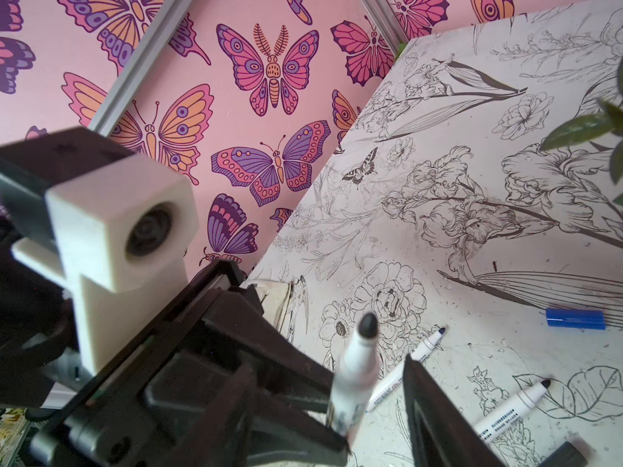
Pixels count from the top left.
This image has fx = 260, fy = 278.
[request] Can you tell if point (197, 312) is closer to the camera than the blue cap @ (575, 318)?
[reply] yes
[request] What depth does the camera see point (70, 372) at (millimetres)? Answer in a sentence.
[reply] The estimated depth of point (70, 372) from the camera is 145 mm.
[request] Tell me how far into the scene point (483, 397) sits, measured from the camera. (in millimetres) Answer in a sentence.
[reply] The distance between the lens and point (483, 397) is 227 mm.
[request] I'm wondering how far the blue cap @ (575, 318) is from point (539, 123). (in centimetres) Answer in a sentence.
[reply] Point (539, 123) and the blue cap @ (575, 318) are 21.3 cm apart.
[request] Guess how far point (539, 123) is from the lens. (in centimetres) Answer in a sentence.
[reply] From the viewpoint of this photo, point (539, 123) is 28.7 cm away.
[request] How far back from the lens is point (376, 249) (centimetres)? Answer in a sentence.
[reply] From the lens, point (376, 249) is about 39.3 cm away.
